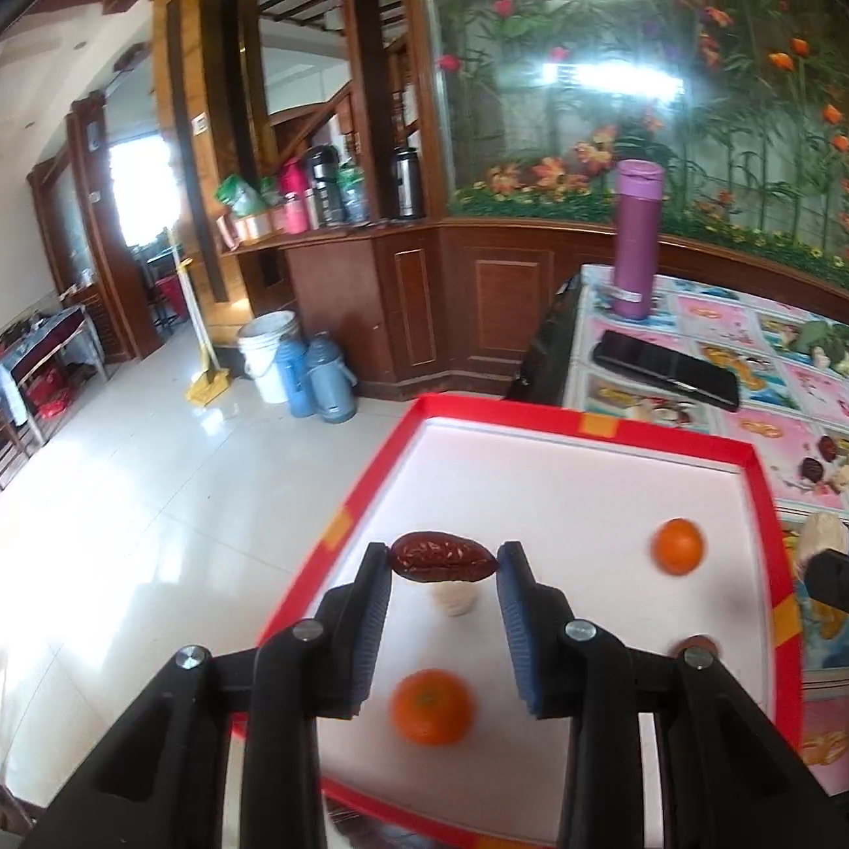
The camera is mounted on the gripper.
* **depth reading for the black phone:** 14.7 inches.
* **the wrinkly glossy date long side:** 1.2 inches.
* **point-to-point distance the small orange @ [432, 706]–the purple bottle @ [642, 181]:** 21.5 inches.
